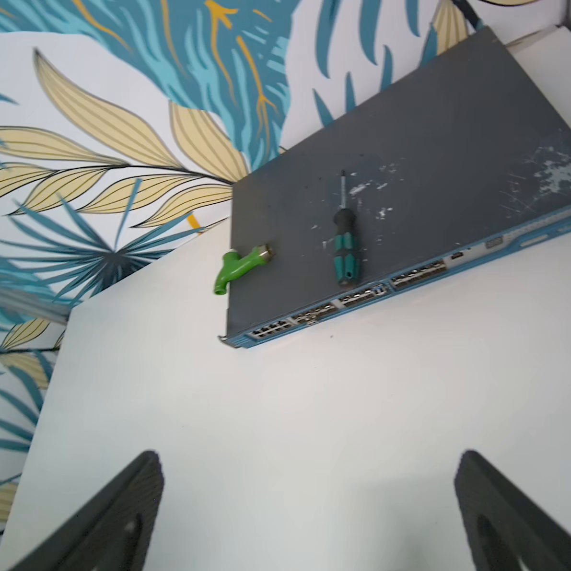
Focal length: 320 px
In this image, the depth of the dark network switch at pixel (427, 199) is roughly 37 cm.
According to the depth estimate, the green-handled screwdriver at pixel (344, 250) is 36 cm from the camera.
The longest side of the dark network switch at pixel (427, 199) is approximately 44 cm.
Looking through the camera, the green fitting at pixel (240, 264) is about 46 cm away.
